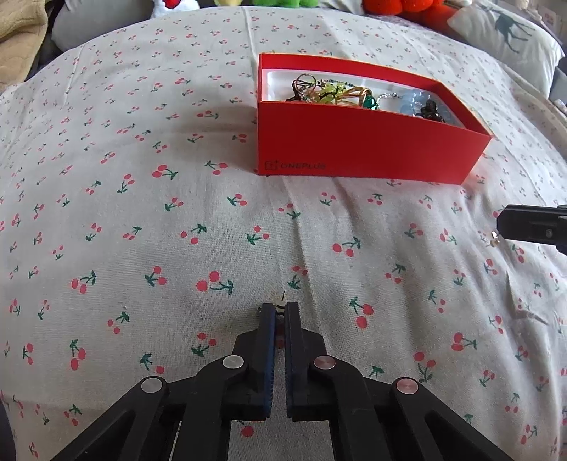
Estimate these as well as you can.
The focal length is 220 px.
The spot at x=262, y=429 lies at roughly 0.091m from the camera.
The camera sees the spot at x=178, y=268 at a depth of 0.130m.
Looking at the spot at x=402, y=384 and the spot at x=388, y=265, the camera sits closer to the spot at x=402, y=384.
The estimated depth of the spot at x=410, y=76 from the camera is 0.187m.
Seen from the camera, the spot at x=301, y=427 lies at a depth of 0.092m.
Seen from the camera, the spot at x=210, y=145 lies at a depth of 0.180m.
